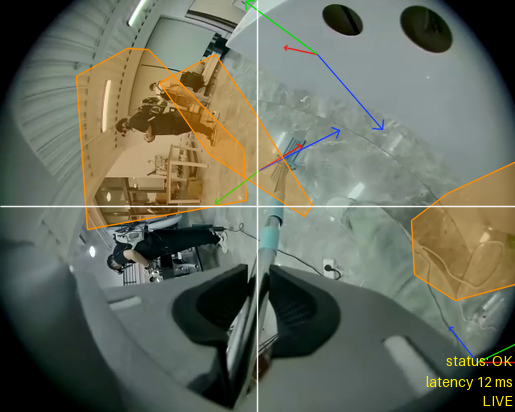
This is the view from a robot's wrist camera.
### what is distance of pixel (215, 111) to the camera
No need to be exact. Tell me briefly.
Approximately 2.2 m.

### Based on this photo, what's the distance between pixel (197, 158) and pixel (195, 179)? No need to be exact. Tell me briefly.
Around 0.8 m, point to point.

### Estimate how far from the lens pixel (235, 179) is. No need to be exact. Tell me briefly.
Somewhere near 1.4 m.

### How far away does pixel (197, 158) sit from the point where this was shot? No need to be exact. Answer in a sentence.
Pixel (197, 158) sits about 3.1 m away.

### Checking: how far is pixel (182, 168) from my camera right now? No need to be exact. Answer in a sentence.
That's 3.8 m.

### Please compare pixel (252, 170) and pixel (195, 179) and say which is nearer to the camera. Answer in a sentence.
Pixel (252, 170) is closer to the camera.

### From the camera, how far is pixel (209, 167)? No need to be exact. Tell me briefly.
Roughly 2.2 m from the viewpoint.

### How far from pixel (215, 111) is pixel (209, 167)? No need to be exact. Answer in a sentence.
I'd say 1.3 m.

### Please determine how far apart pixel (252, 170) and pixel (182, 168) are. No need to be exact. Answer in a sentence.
It comes to 3.9 m.

